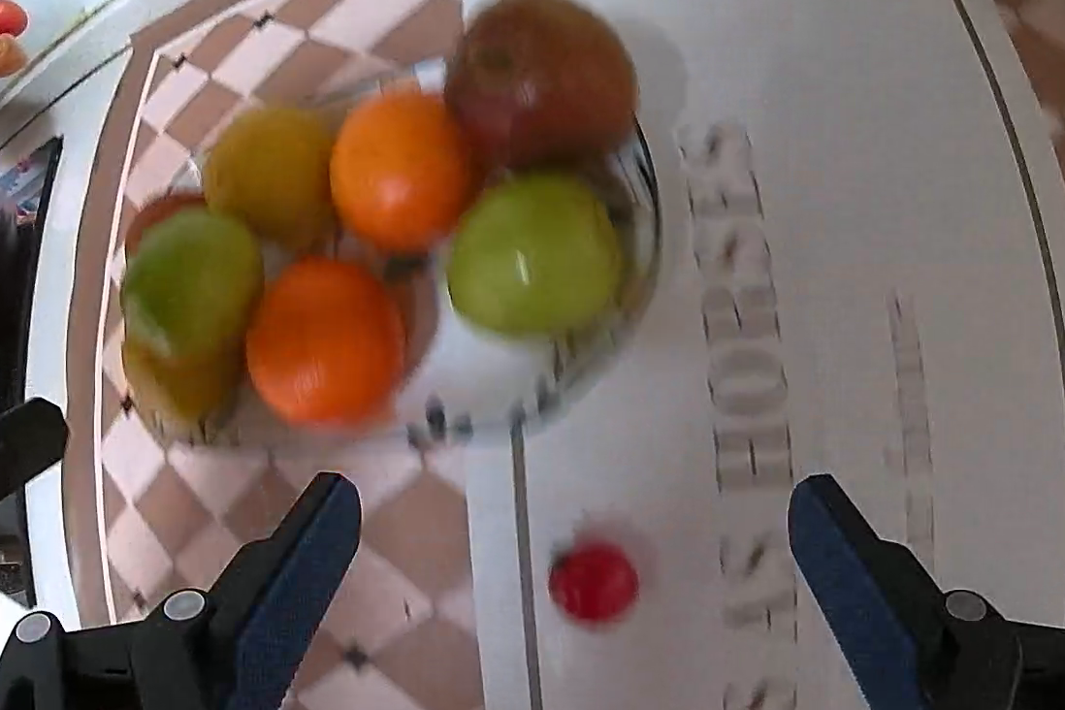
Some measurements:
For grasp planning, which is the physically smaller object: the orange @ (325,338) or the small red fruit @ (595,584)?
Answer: small red fruit
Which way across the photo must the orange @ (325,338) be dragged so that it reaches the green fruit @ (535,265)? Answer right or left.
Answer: right
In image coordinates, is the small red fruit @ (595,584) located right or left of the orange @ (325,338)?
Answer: right
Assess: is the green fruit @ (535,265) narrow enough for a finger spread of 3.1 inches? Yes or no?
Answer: Yes.
